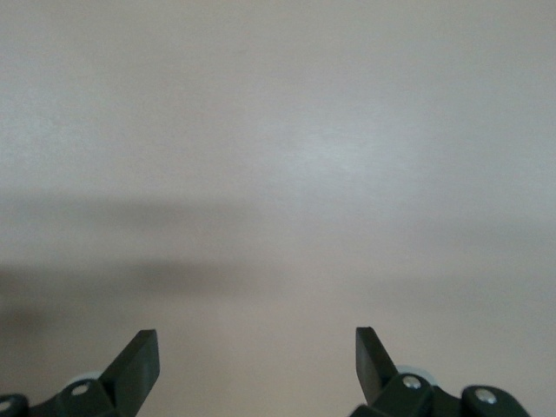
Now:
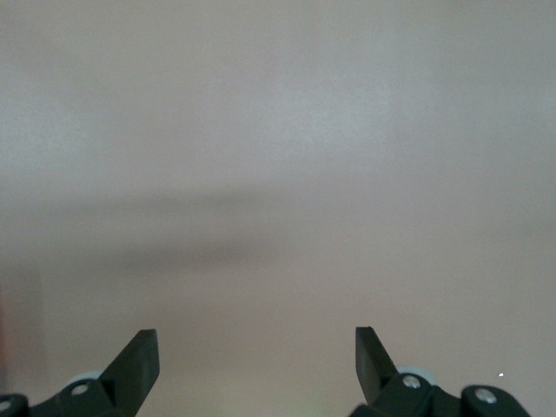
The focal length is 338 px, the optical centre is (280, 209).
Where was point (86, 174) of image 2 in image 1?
[108, 192]
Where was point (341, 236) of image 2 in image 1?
[469, 323]
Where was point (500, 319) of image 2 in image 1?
out of view
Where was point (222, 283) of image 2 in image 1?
[293, 380]
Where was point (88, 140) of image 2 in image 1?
[121, 140]
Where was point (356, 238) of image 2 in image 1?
[488, 327]
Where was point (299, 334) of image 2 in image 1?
out of view
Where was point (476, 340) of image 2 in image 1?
out of view
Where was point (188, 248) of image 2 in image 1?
[251, 323]
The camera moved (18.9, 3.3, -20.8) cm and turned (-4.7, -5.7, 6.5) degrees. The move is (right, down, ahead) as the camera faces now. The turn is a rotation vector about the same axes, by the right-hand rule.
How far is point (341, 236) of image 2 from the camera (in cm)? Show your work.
In image 1: (469, 323)
Lens distortion: small
With the camera's turn undone = (469, 323) rotated by (4.7, 5.7, -6.5) degrees = (522, 274)
Shift in x = 522 - 341 = 181 px
Pixels from centre = 522 - 280 = 242 px
Depth = (focal length × move right - pixels from centre × move ahead) / shift = (338 × 18.9 - 242 × (-20.8)) / 181 = (6388.2 - (-5033.6)) / 181 = 11421.8 / 181 = 63.1 cm
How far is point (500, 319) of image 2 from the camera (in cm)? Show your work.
In image 1: out of view, so can't triangulate
Depth by eye ≈ 66.4 cm
